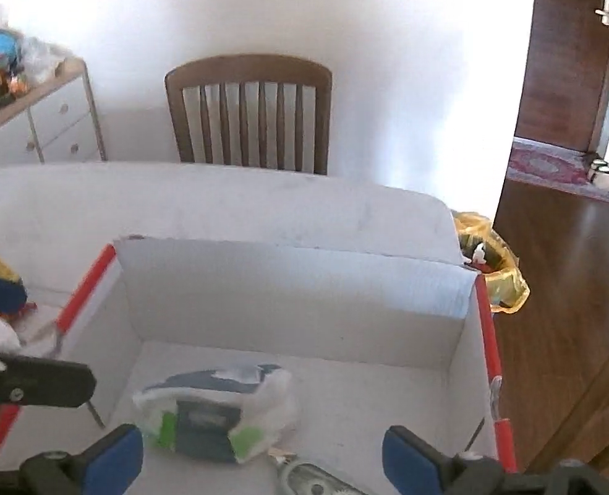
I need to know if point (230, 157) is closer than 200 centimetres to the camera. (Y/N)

Y

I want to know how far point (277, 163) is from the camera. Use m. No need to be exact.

1.32 metres

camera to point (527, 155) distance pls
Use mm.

2506 millimetres

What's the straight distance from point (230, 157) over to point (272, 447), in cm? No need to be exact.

112 centimetres

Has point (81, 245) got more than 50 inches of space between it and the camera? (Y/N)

N

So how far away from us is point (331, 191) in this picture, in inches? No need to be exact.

24 inches

